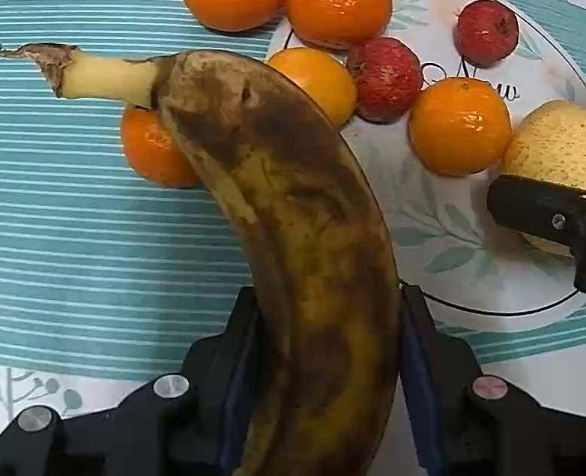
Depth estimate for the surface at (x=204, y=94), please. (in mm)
Approximately 99 millimetres.
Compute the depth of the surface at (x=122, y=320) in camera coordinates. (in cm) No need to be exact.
Estimated at 14 centimetres.
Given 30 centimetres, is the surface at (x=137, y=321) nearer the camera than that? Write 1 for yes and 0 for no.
1
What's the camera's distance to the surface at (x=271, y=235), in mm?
Estimated at 100 millimetres.
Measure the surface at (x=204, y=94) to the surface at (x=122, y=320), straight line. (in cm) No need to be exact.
I'd say 8 centimetres.
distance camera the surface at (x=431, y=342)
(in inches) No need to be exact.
4 inches or so.
